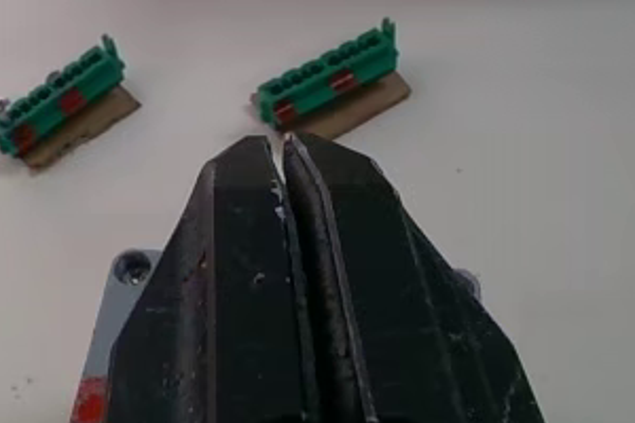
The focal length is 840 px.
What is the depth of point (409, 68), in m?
0.28
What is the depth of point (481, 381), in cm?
6.1
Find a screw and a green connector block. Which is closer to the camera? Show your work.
Screw: at (134, 259), depth ~ 17.0 cm
Green connector block: at (363, 58), depth ~ 26.1 cm
Depths: 17.0 < 26.1
Closer: screw
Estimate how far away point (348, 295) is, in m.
0.07
